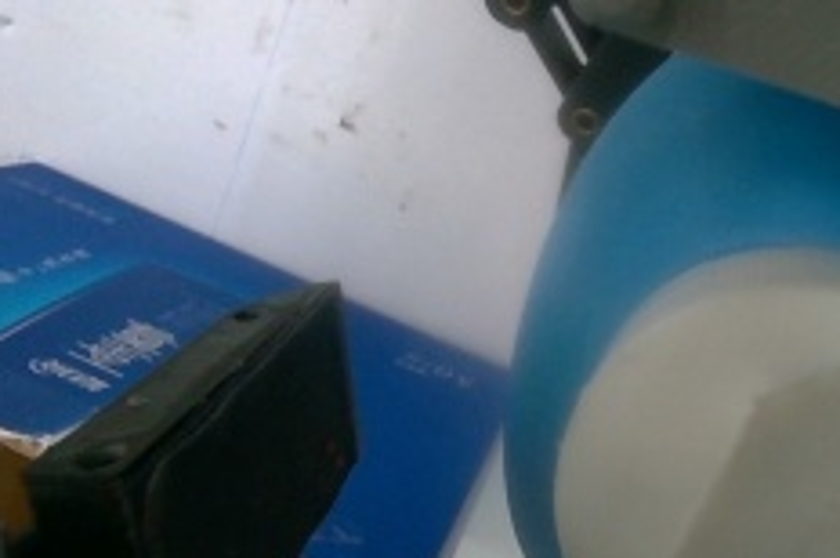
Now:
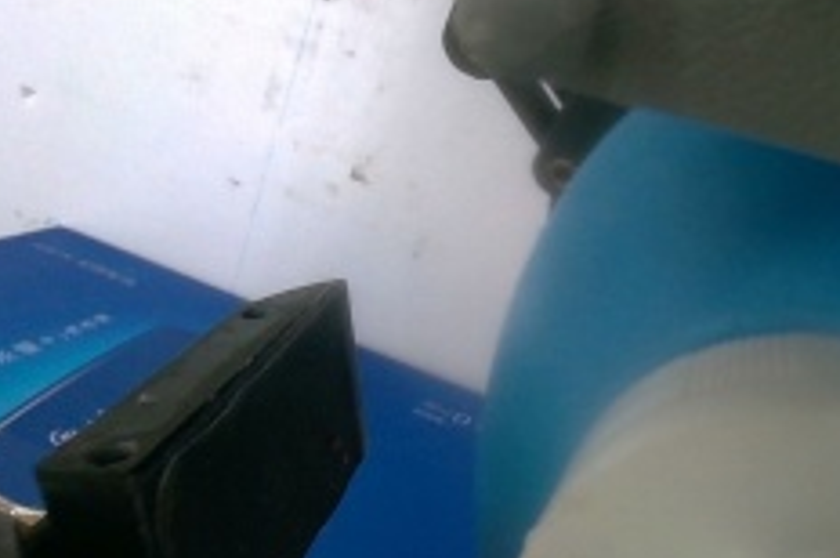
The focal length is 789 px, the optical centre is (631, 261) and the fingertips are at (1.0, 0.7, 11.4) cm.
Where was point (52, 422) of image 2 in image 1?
[32, 349]
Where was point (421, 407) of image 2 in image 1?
[403, 359]
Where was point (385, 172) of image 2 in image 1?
[375, 121]
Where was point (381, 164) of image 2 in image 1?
[371, 113]
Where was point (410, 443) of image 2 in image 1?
[395, 393]
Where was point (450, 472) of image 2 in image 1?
[434, 423]
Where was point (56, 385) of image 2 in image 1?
[35, 315]
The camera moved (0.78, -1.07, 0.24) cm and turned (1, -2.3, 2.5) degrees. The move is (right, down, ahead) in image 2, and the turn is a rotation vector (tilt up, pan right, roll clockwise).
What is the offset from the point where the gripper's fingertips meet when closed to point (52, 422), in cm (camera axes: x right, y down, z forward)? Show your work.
Same point in image 1: (32, 349)
Lens distortion: small
With the camera's turn undone = (32, 349) rotated by (-1, 2.3, -2.5) degrees = (84, 385)
Shift in y = 385 - 422 = -37 px
Pixels from centre = 385 - 261 = 124 px
Depth = (focal length * move down - pixels from centre * move ahead) / shift = (789 * (-1.07) - 124 * 0.24) / (-37) = (-844.23 - 29.76) / (-37) = -873.99 / (-37) = 23.6 cm
Right of the camera: about -17.5 cm
Down from the camera: about 4.9 cm
From the fingertips = (right, down, depth) - fingertips = (-17.5, 4.9, 23.6) - (1.0, 0.7, 11.4) = (-18.5, 4.2, 12.2) cm
If I closed now, would that point be between the fingertips? no
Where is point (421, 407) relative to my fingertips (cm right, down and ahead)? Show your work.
Same point in image 1: (403, 359)
Lens distortion: small
With the camera's turn undone = (403, 359) rotated by (-1, 2.3, -2.5) degrees = (441, 381)
Shift in y = 381 - 407 = -26 px
Pixels from centre = 381 - 261 = 120 px
Depth = (focal length * move down - pixels from centre * move ahead) / shift = (789 * (-1.07) - 120 * 0.24) / (-26) = (-844.23 - 28.8) / (-26) = -873.03 / (-26) = 33.6 cm
Right of the camera = (x - centre x) * depth / focal length = (421 - 631) * 33.6 / 789 = -8.9 cm
Down from the camera = (y - centre y) * depth / focal length = (407 - 261) * 33.6 / 789 = 6.2 cm
From the fingertips = (right, down, depth) - fingertips = (-8.9, 6.2, 33.6) - (1.0, 0.7, 11.4) = (-9.9, 5.5, 22.2) cm
If I closed now, would that point be between the fingertips? no
